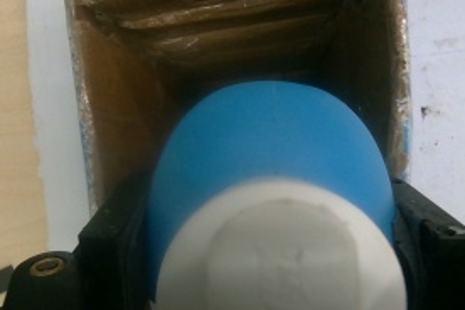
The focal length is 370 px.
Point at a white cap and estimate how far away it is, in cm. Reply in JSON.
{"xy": [280, 300], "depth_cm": 5.8}
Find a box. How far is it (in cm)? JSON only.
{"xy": [184, 31], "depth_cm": 17.0}
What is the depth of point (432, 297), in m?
0.076
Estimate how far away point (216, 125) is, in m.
0.083
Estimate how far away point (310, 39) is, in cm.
19.1
